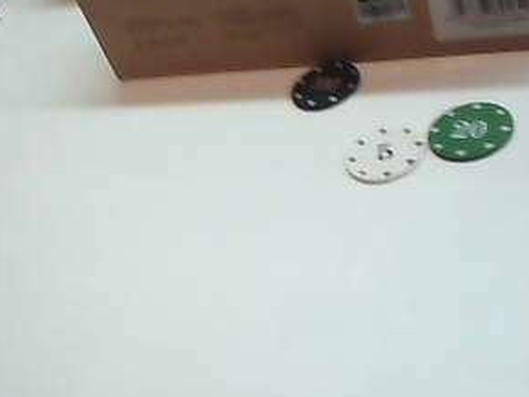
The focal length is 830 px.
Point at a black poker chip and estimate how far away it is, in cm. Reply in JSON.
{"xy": [323, 84], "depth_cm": 46.7}
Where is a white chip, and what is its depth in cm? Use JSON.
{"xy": [387, 152], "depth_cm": 41.0}
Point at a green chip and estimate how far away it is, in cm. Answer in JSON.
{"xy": [469, 133], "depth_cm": 39.3}
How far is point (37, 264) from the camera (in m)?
0.470
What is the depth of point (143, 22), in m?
0.519
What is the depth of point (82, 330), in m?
0.418
